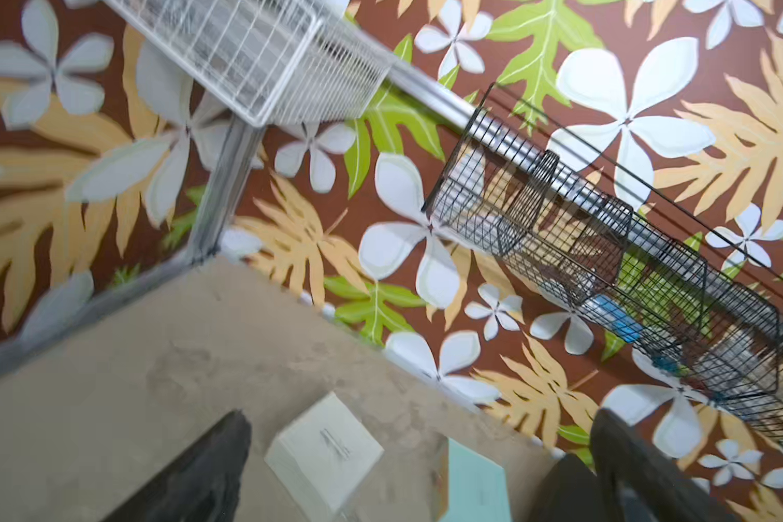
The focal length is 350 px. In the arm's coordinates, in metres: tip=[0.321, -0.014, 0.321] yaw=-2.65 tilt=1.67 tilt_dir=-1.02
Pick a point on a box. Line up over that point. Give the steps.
Box: pixel (321, 457)
Spot straight below the gripper: below the picture
Gap right in the picture ≈ 0.035 m
Gap up in the picture ≈ 0.190 m
Picture right, in the arm's axes = (cos(yaw), sin(yaw)) = (cos(-2.65), sin(-2.65)) = (-0.882, -0.472)
Picture up, in the arm's axes = (-sin(yaw), cos(yaw)) = (0.472, -0.882)
Move = gap right × picture right + gap up × picture up = 0.035 × (-0.882, -0.472) + 0.190 × (0.472, -0.882) = (0.059, -0.184) m
New position = tip + move = (0.321, -0.014) + (0.059, -0.184) = (0.380, -0.198) m
Length of the move = √(0.059² + (-0.184)²) = 0.193 m
Lined up to begin with (within 0.02 m)? 0.193 ≥ 0.02, so no
